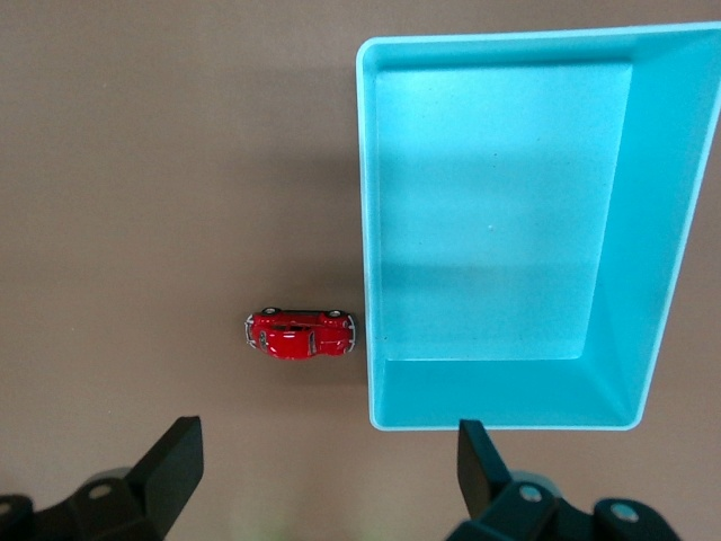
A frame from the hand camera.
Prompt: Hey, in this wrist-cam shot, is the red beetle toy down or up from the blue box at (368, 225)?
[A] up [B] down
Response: B

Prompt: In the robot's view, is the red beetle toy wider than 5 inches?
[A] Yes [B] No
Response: B

